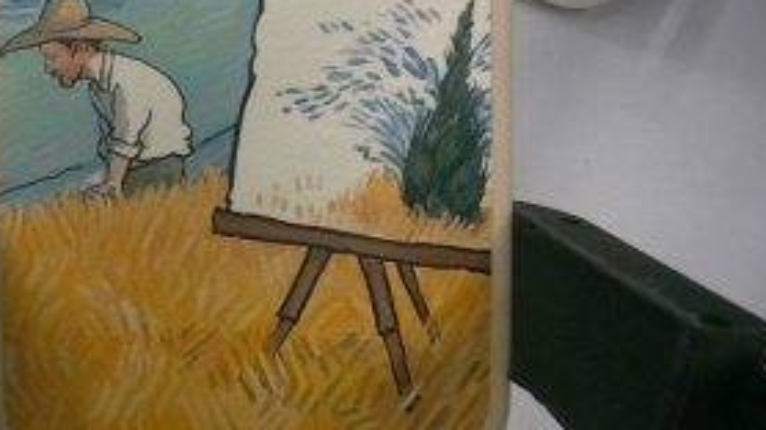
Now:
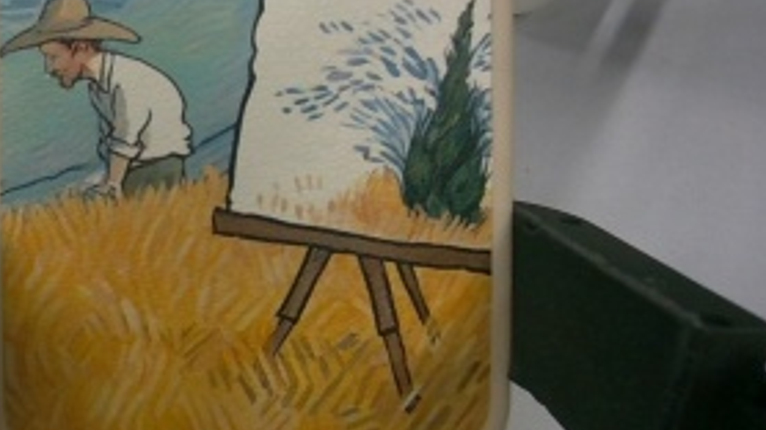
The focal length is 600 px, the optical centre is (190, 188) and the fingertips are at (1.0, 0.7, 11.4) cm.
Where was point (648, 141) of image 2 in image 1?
[709, 140]
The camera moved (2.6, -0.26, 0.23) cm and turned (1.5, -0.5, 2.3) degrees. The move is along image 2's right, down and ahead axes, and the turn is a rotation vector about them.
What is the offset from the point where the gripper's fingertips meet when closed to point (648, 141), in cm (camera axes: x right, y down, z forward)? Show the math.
Match in image 1: (709, 140)
Lens distortion: small
With the camera's turn undone = (709, 140) rotated by (-1.5, 0.5, -2.3) degrees = (715, 134)
Shift in x = 715 - 648 = 67 px
Pixels from centre = 715 - 190 = 525 px
Depth = (focal length * move right - pixels from centre * move ahead) / shift = (600 * 2.6 - 525 * 0.23) / 67 = (1560 - 120.75) / 67 = 1439.25 / 67 = 21.5 cm
Right of the camera ≈ 16.6 cm
Down from the camera ≈ -1.7 cm
Offset = (right, down, depth) - fingertips = (16.6, -1.7, 21.5) - (1.0, 0.7, 11.4) = (15.6, -2.4, 10.1) cm
Would the fingertips close on that exact spot? no
